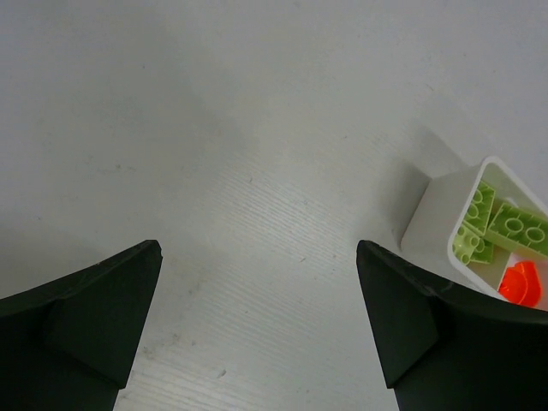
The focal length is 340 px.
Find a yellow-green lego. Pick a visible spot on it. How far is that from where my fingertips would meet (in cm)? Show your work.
Where the fingertips would meet: at (262, 246), depth ≈ 14.9 cm
Yellow-green lego: at (516, 230), depth ≈ 28.1 cm
Forward = object depth - fingertip depth = 28.1 - 14.9 = 13.2 cm
Right of the fingertips ≈ 21.0 cm
Down from the fingertips ≈ 0.1 cm
Straight-line distance = √(forward² + right² + down²) = √(13.2² + 21.0² + 0.1²) = 24.8 cm
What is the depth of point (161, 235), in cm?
22.5
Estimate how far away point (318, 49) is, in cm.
27.7
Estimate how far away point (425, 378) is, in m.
0.09
